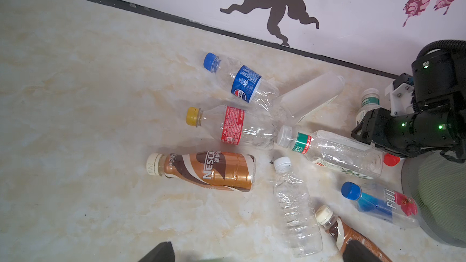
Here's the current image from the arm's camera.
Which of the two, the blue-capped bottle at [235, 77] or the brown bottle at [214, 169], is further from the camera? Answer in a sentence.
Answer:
Between the blue-capped bottle at [235, 77] and the brown bottle at [214, 169], the greater distance from the camera belongs to the blue-capped bottle.
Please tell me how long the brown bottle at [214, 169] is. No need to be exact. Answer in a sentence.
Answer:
At its longest, the brown bottle at [214, 169] measures roughly 6 inches.
